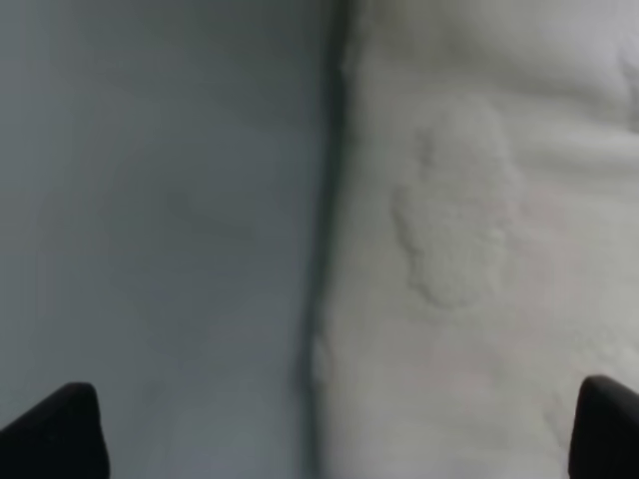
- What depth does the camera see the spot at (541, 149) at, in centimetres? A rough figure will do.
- Estimated at 15 cm.
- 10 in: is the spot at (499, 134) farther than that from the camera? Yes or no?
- No.
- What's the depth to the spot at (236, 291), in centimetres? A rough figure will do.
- Estimated at 16 cm.
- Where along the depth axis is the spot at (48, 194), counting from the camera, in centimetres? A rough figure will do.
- Looks like 16 cm.
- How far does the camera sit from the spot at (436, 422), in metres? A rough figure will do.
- Maybe 0.17 m.
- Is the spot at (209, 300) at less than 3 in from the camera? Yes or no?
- No.
